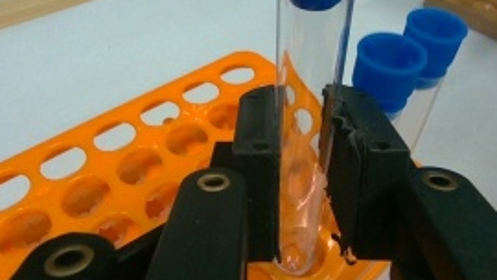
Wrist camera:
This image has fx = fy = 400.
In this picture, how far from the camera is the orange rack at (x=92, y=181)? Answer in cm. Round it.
It's 15 centimetres away.
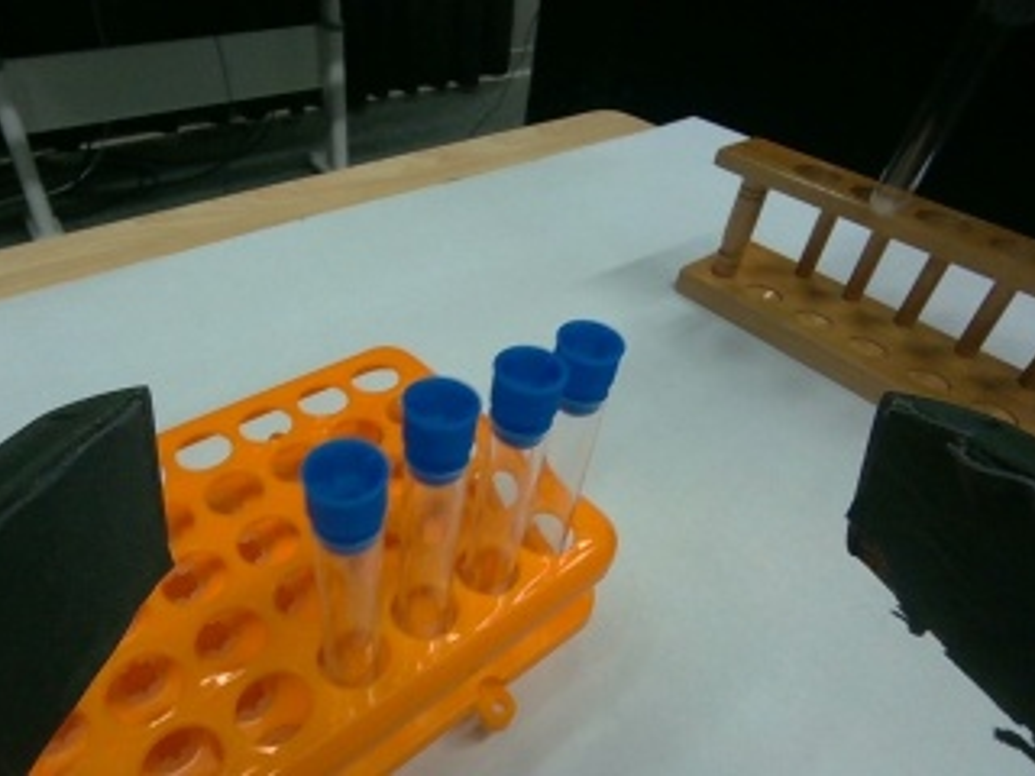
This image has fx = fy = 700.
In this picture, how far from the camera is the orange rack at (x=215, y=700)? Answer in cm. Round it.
It's 17 centimetres away.
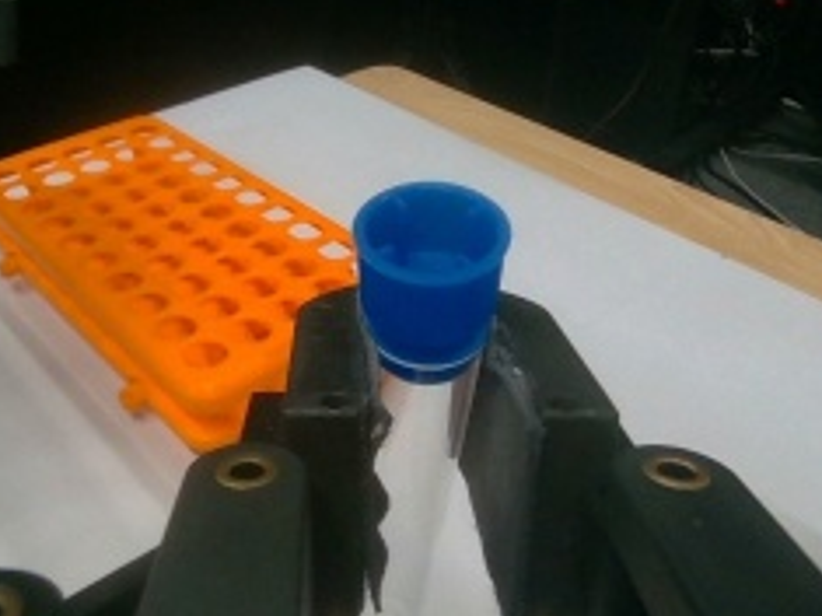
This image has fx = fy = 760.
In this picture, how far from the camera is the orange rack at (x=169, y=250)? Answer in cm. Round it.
It's 37 centimetres away.
